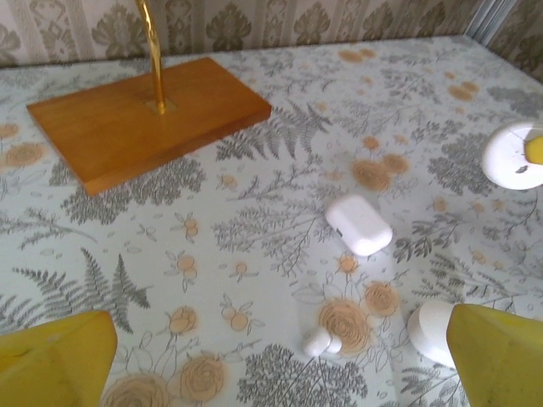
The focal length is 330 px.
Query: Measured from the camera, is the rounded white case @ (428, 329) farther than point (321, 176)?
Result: No.
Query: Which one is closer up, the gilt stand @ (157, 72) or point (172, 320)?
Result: Point (172, 320).
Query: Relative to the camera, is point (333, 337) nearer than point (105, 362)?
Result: No.
